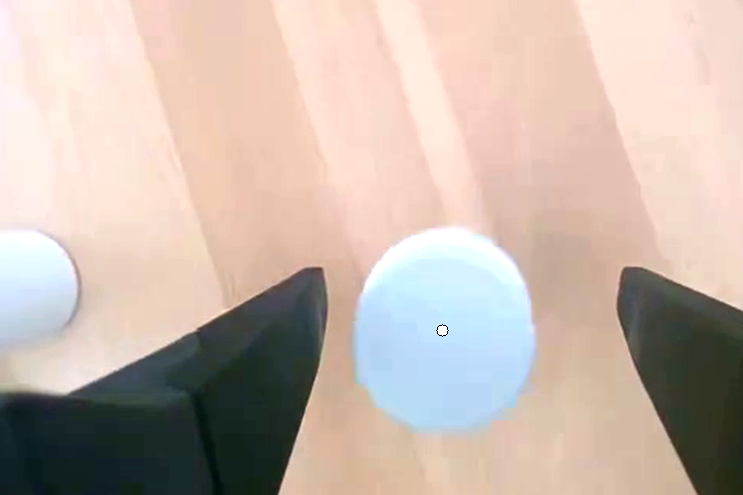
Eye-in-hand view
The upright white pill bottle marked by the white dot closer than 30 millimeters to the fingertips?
Yes.
